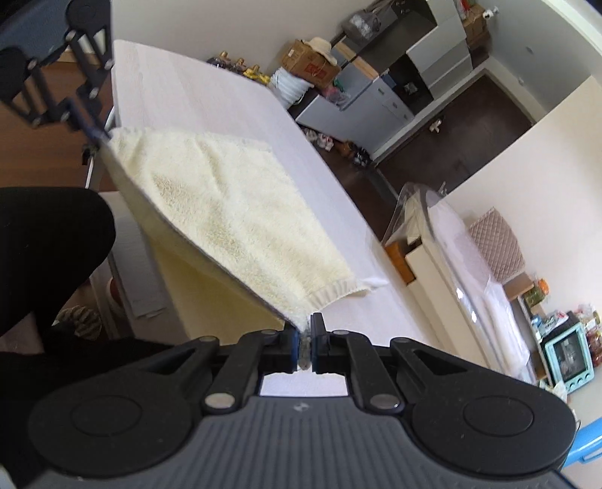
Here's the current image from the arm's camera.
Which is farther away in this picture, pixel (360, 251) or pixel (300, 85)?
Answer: pixel (300, 85)
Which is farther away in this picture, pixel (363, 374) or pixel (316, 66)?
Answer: pixel (316, 66)
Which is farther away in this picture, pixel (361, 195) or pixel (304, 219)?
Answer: pixel (361, 195)
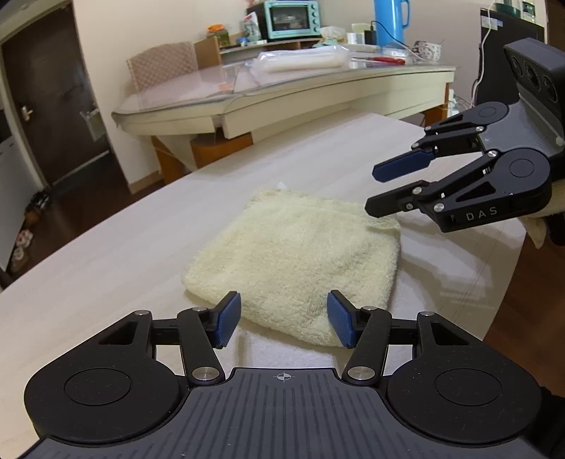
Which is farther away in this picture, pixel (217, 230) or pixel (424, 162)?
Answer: pixel (217, 230)
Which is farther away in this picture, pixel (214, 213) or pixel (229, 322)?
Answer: pixel (214, 213)
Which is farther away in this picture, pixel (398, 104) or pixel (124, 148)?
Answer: pixel (124, 148)
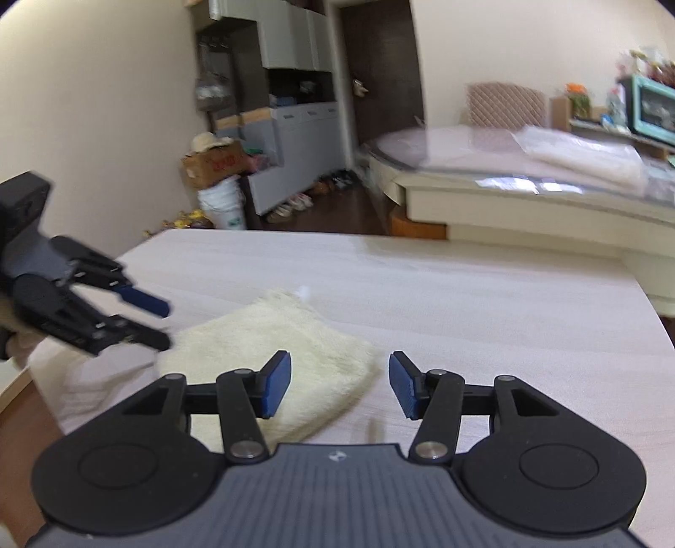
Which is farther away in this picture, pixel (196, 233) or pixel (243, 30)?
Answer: pixel (243, 30)
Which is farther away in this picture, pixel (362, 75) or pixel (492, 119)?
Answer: pixel (362, 75)
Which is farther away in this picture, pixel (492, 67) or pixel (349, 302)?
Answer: pixel (492, 67)
